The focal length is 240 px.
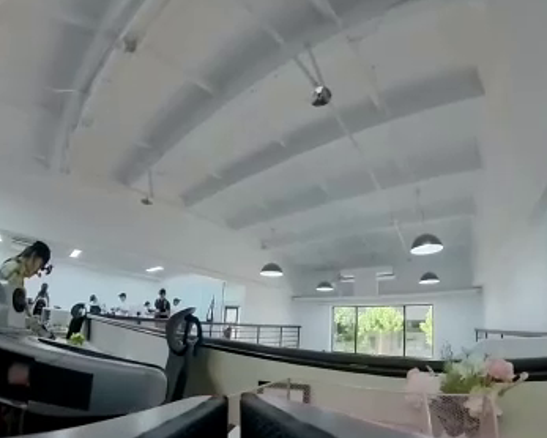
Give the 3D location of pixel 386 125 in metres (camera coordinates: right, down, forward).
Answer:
(1.526, -1.293, 3.166)

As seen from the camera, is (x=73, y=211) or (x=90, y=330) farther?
(x=73, y=211)

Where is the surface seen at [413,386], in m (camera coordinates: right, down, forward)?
(0.269, 0.285, 0.340)

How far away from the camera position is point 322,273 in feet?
20.61

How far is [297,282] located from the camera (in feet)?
19.96

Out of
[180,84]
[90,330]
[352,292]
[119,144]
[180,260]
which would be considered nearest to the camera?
[90,330]

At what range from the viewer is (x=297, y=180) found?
436.3cm

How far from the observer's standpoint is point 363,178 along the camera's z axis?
421.3cm

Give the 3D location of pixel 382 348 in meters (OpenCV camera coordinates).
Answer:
(2.670, 2.909, 4.912)

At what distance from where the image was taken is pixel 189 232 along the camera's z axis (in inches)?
201.30

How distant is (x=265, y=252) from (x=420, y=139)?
13.941 ft

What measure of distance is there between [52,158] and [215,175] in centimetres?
285.6

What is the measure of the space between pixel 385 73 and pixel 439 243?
7.765ft

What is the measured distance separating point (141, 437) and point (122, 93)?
3.42m

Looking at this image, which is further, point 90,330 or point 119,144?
point 119,144

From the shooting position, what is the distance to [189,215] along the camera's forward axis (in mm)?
5199

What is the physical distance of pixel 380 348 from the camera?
492.1 cm

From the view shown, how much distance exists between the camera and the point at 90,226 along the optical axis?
3.76 metres

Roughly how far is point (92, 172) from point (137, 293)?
8.547 ft

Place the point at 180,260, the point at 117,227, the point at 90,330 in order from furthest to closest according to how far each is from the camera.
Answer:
the point at 180,260 > the point at 117,227 > the point at 90,330

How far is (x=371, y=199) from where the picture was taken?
4494 millimetres

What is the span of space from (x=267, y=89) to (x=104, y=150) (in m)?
2.60

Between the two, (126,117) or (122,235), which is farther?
(122,235)
